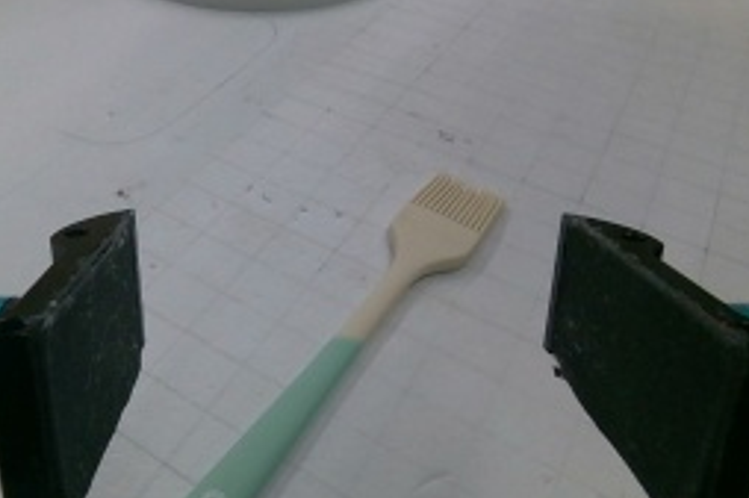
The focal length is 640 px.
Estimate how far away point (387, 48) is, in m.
0.35
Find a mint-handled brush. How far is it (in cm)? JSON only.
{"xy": [440, 225], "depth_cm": 24.0}
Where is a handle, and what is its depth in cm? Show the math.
Pixel: (234, 496)
Edges: (231, 450), (267, 481)
Size in the image = √((267 − 231)² + (481 − 450)²) = 48 px
True size ≈ 1.3 cm
Depth = focal length × true size / size in the image = 640 × 1.3 / 48 = 17.3 cm
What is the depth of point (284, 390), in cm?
19.6
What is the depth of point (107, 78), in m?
0.33
